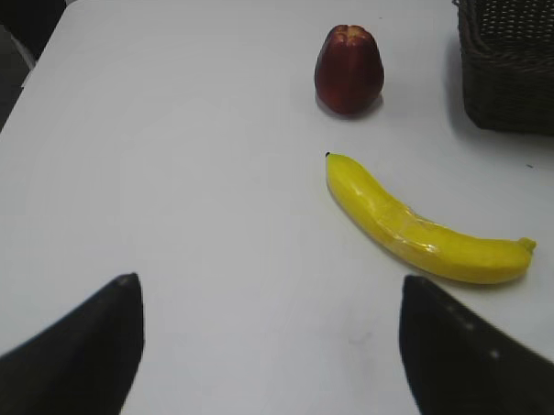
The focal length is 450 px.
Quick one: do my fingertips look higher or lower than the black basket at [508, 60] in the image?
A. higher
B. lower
B
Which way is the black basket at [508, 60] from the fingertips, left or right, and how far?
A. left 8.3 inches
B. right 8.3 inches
B
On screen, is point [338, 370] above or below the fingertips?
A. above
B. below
B
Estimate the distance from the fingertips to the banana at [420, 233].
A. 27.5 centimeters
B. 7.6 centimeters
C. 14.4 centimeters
A
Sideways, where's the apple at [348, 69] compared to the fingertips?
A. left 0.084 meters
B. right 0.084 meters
B
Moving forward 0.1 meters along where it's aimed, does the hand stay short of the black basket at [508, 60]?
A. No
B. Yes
B
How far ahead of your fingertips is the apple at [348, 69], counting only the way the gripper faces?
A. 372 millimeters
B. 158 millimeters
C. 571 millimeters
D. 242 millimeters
A
